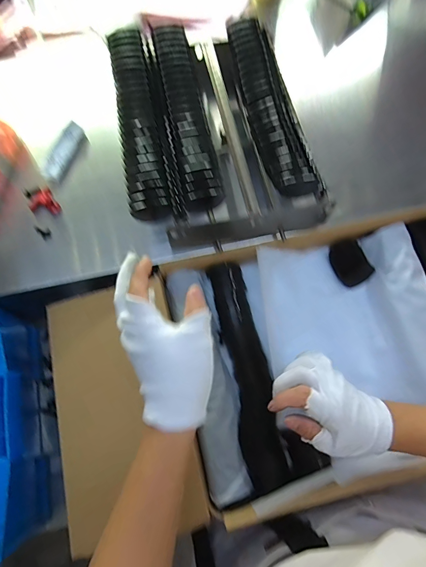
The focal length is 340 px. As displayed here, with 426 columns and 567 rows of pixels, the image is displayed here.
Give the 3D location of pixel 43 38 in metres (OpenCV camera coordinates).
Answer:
(-0.307, -0.444, 0.619)

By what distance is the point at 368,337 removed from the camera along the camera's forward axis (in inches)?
18.17

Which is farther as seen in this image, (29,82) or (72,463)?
(29,82)

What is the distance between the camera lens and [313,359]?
0.378 m

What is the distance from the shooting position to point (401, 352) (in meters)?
0.446

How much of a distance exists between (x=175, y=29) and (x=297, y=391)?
1.635 ft

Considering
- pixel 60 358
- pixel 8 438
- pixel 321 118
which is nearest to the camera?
pixel 8 438

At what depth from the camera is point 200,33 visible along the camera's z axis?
59.7 centimetres

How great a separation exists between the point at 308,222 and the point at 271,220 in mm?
48

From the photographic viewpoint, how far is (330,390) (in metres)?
0.350

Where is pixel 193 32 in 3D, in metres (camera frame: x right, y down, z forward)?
(-0.034, -0.441, 0.601)

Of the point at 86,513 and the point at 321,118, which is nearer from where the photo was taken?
the point at 86,513

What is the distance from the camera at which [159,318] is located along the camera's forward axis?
0.972 feet

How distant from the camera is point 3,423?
1.256 feet

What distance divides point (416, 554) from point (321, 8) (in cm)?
86.8

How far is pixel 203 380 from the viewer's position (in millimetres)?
291

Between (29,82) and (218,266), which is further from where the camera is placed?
(29,82)

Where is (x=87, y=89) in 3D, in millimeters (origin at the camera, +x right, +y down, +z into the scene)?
(-215, -332, 585)

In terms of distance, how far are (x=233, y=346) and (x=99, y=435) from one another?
0.662 ft

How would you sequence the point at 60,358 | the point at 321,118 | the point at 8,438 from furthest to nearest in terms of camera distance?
1. the point at 321,118
2. the point at 60,358
3. the point at 8,438

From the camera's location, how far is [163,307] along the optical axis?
444 mm

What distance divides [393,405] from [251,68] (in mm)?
476

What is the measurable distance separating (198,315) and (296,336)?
219 millimetres
